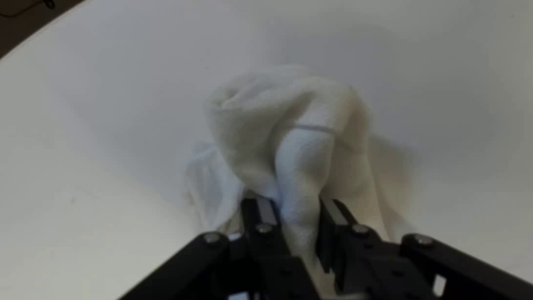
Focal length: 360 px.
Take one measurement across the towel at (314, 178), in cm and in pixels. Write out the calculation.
True size ≈ 9.7 cm
Edge pixels: (206, 119), (381, 215)
Apparent size = √((381 - 206)² + (215 - 119)²) = 200 px
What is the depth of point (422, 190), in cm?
17.8
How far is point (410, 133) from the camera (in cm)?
17.5
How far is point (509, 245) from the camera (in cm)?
17.5
